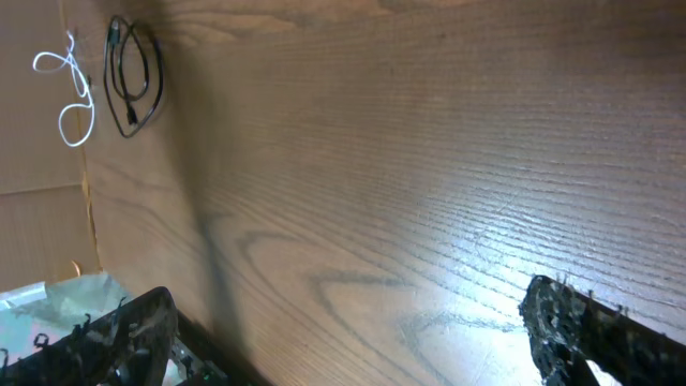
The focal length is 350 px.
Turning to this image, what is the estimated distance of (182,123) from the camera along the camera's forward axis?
1.409 feet

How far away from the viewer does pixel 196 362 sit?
447 millimetres

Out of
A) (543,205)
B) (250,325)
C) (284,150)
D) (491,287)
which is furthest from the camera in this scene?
(250,325)

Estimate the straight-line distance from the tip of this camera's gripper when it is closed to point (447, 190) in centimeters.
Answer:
14.5

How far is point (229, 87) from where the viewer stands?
1.154 feet

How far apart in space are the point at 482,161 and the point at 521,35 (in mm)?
68

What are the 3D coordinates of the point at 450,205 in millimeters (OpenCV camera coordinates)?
(69, 9, 218)

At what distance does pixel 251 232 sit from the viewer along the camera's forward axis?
0.370m

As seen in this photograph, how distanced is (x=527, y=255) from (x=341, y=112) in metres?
0.157

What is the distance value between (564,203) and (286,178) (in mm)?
216

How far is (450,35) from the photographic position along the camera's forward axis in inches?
7.90

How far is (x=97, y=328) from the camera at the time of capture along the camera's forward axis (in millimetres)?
72

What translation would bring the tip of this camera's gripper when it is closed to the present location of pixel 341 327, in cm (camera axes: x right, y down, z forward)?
(0.1, 8.3, 20.7)

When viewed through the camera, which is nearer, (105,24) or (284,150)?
(284,150)

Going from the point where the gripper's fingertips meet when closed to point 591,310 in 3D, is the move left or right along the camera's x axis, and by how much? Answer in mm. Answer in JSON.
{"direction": "right", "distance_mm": 53}

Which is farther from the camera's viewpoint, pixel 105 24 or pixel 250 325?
pixel 105 24

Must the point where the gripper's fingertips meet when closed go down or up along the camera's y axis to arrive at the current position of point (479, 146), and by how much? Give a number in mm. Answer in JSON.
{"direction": "up", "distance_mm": 61}

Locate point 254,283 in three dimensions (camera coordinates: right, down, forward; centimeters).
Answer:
(-9.4, 10.1, 38.2)

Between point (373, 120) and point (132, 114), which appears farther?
point (132, 114)

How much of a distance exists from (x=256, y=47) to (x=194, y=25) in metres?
0.115

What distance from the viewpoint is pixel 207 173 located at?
1.343 ft

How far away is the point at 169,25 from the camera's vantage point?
1.351 feet

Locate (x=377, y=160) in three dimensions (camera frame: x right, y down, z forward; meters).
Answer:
(0.027, -0.022, 0.248)

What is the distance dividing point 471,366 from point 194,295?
395 millimetres

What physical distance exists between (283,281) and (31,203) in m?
0.675

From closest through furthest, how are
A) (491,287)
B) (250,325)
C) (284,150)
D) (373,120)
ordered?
(491,287) < (373,120) < (284,150) < (250,325)

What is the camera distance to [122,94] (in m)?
0.545
